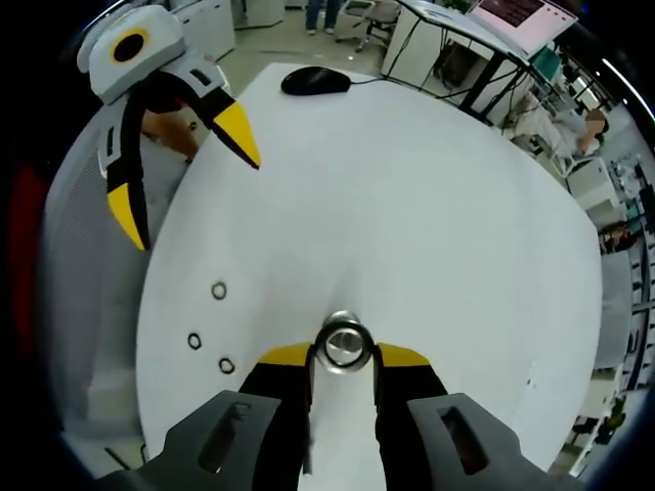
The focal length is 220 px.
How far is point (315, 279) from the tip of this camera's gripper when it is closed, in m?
0.10

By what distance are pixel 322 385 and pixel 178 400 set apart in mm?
180

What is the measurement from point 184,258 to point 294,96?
278mm

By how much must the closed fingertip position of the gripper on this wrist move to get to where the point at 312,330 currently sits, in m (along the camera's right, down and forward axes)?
(-0.026, 0.015, 0.074)

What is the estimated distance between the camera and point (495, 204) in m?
0.26

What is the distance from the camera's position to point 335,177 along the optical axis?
0.24m

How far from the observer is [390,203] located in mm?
240

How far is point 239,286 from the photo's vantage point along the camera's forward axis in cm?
20.2

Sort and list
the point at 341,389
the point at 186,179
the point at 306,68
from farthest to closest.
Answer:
the point at 306,68 → the point at 186,179 → the point at 341,389

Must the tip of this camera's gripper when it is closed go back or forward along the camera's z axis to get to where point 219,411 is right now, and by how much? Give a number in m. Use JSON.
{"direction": "back", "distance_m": 0.080}

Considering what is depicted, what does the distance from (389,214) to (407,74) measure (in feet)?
5.10

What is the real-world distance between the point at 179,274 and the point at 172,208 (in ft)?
0.28

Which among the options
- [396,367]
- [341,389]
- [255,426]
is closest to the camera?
[255,426]

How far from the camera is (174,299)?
18.9cm

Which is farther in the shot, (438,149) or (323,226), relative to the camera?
(438,149)

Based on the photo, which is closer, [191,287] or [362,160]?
[191,287]

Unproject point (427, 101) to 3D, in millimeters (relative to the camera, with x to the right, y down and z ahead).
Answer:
(168, -273, 303)

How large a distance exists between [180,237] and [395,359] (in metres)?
0.25

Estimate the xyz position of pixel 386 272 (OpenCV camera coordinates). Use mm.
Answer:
(53, 22, 221)

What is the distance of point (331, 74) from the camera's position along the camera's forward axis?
253 mm

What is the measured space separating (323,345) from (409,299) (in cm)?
12.8

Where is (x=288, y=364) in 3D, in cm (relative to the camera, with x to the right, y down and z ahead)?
(-1.9, 4.7, 7.9)

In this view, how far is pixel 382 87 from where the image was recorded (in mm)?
298

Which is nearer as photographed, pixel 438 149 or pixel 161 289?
pixel 161 289

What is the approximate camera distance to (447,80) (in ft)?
4.60

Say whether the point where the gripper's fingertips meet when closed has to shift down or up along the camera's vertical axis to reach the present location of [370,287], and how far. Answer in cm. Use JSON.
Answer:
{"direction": "up", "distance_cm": 2.5}

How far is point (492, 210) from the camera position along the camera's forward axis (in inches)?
10.22
